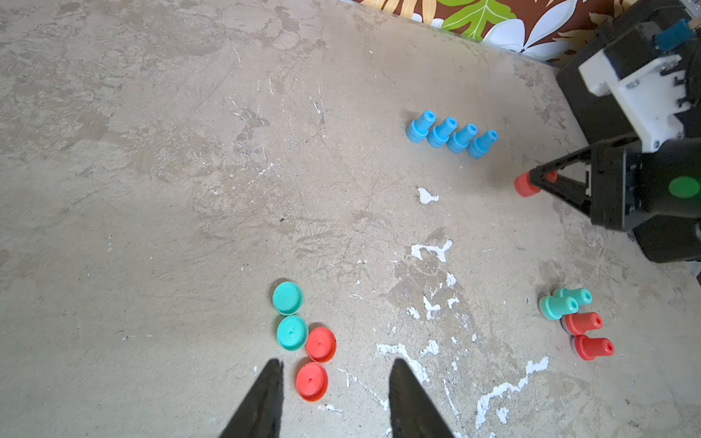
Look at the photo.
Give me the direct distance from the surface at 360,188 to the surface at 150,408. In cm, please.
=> 25.4 cm.
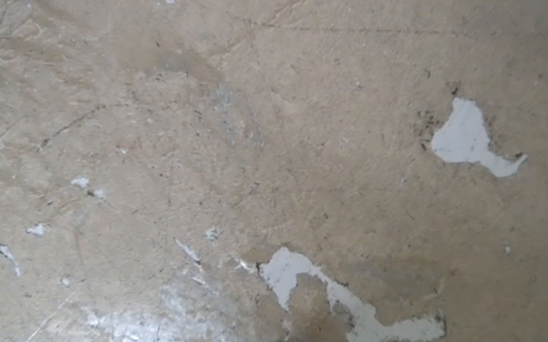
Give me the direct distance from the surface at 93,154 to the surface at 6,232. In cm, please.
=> 3.6 cm.
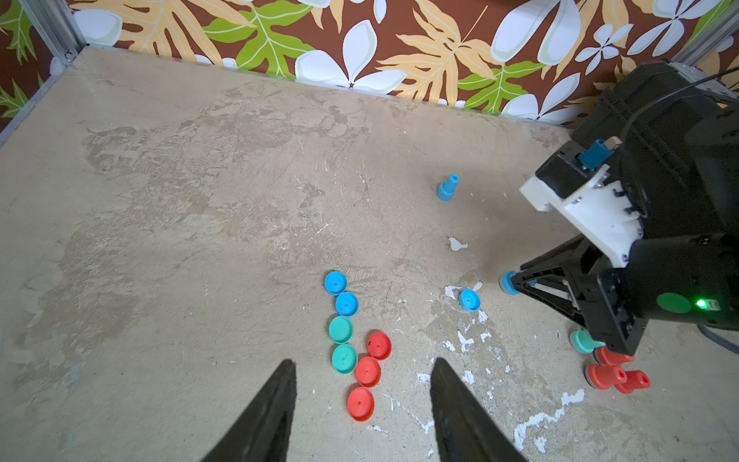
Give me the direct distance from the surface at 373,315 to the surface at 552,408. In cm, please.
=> 22.7 cm.
